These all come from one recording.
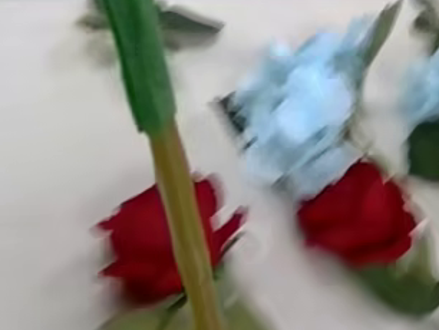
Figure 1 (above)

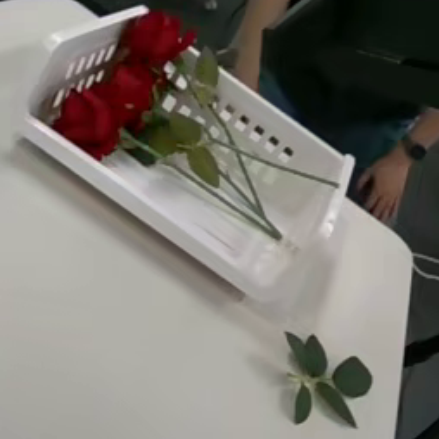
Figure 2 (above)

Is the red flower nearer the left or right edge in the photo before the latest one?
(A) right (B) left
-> (A) right
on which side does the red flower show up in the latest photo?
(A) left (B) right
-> (A) left
